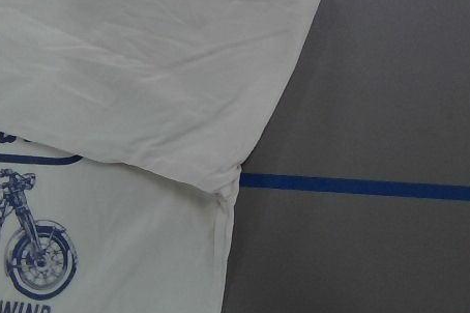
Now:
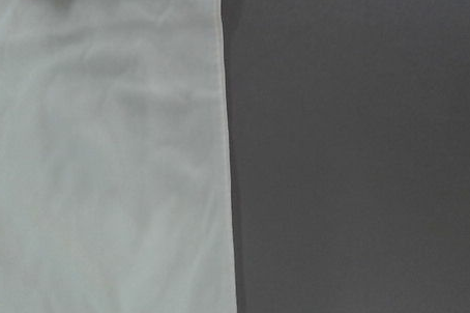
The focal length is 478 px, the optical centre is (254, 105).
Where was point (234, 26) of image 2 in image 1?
out of view
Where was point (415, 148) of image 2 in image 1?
out of view
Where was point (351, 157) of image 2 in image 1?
out of view
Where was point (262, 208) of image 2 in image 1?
out of view
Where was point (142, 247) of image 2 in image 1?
out of view
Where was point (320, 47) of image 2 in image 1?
out of view
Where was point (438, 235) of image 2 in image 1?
out of view
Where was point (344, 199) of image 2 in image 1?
out of view
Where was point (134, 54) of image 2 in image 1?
out of view
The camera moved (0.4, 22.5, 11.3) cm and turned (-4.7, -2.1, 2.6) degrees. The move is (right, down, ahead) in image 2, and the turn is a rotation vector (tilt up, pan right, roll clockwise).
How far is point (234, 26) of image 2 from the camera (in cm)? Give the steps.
In image 1: out of view, so can't triangulate
Depth by eye ≈ 23.1 cm
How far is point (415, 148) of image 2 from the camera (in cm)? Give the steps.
In image 1: out of view, so can't triangulate
Depth by eye ≈ 22.4 cm
